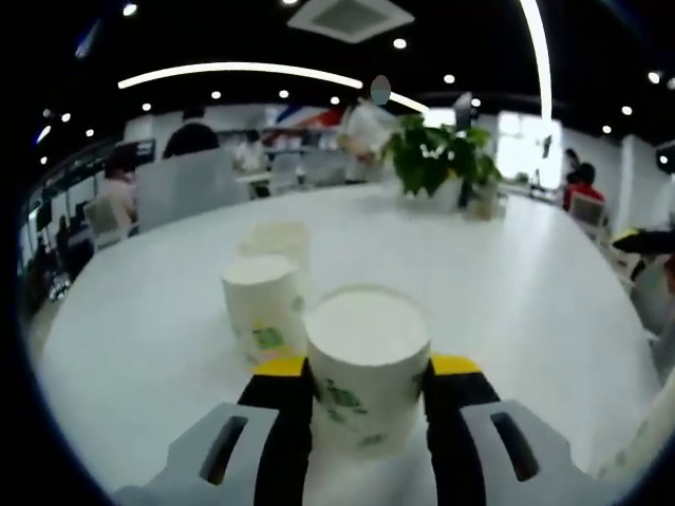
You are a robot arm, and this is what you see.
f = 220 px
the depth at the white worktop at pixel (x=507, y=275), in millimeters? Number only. 267
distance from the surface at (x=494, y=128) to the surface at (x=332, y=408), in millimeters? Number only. 5814
